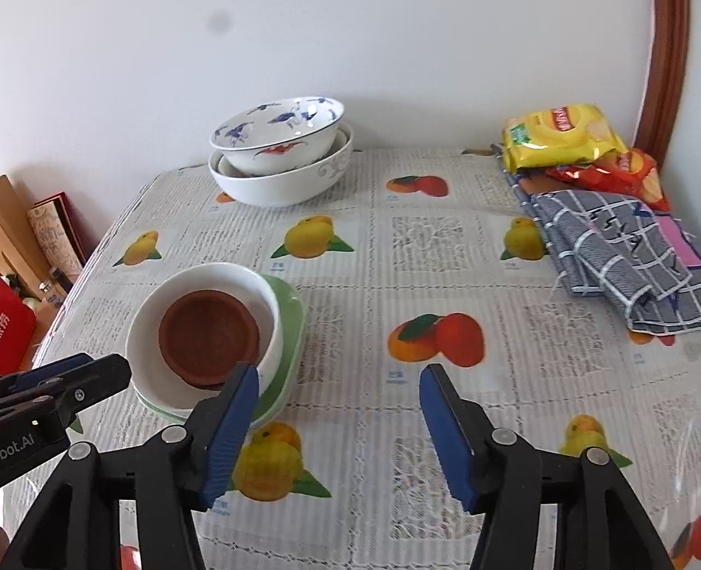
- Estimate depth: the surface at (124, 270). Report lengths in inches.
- 14.7 inches
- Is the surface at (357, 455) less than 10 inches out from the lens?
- yep
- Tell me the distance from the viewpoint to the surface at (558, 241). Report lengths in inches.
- 12.1 inches
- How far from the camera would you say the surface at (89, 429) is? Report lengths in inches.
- 9.1 inches
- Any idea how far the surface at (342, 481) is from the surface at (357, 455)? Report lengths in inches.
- 0.9 inches
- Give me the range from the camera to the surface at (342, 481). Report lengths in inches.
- 8.2 inches
